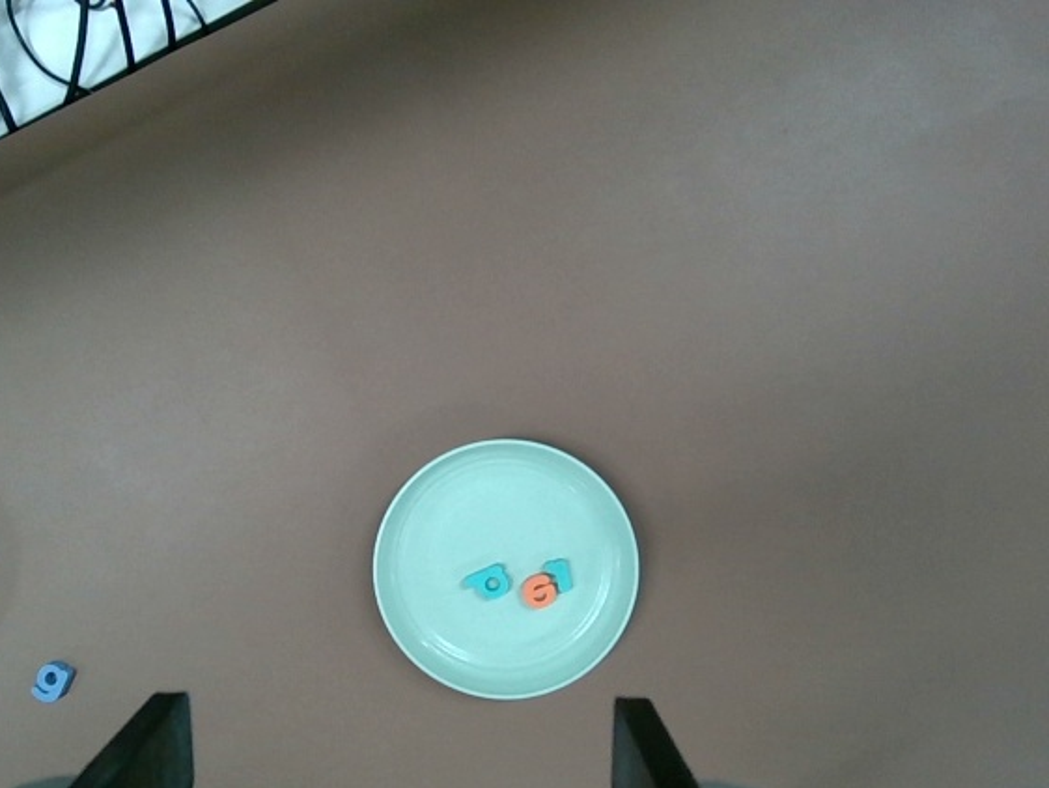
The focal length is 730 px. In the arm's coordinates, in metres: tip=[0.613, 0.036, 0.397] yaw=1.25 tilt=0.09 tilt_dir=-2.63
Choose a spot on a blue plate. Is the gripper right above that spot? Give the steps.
Blue plate: at (508, 551)
Spot straight below the gripper: (471, 499)
Offset right in the picture ~ 0.028 m
Offset up in the picture ~ -0.041 m
Picture right, in the arm's axes = (cos(yaw), sin(yaw)) = (cos(1.25), sin(1.25)) = (0.315, 0.949)
Picture up, in the arm's axes = (-sin(yaw), cos(yaw)) = (-0.949, 0.315)
Move = offset right * picture right + offset up * picture up = 0.028 * (0.315, 0.949) + (-0.041) * (-0.949, 0.315) = (0.048, 0.014) m
Goal = tip + move = (0.613, 0.036) + (0.048, 0.014) = (0.661, 0.050) m
Length of the move = sqrt(0.048**2 + 0.014**2) = 0.050 m
Lined up (within 0.02 m)? 0.050 >= 0.02, so no
